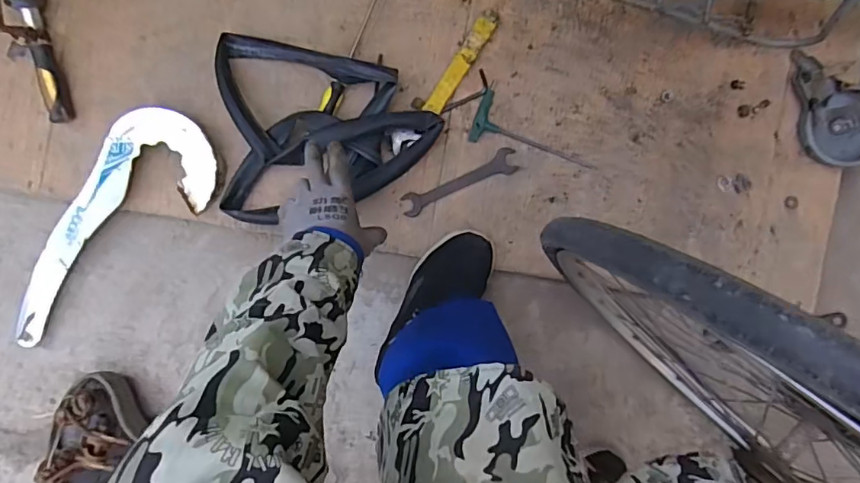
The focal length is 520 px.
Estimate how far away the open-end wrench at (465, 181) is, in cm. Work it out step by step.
Opposite edges: (401, 200), (514, 149)
Actual span across the view ~ 18.1 cm
Span in the image = sqrt((514 - 401)**2 + (200 - 149)**2) = 124 px
Distance from the camera = focal length * actual span / span in the image = 520 * 18.1 / 124 = 75.9 cm
